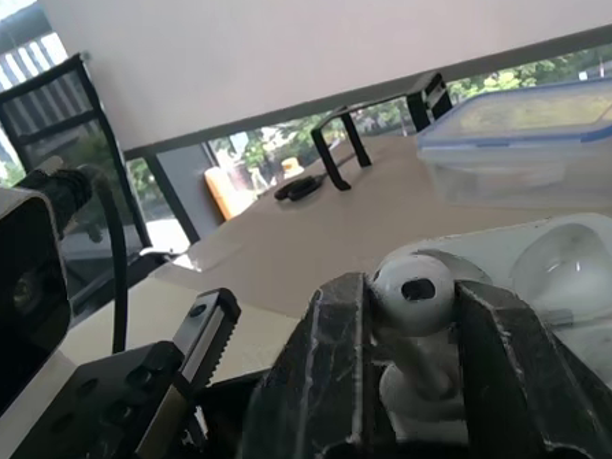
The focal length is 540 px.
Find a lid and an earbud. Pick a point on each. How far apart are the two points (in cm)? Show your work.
Lid: pixel (579, 111), depth ~ 43.7 cm
Earbud: pixel (415, 289), depth ~ 9.5 cm
Gap across the image ~ 19.5 cm
Depth gap = 43.7 - 9.5 = 34.2 cm
Total distance = sqrt(gap across the image**2 + depth gap**2) = sqrt(19.5**2 + 34.2**2) = 39.4 cm
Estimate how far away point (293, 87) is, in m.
1.052
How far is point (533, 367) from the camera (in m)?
0.069
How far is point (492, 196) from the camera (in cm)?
48.6
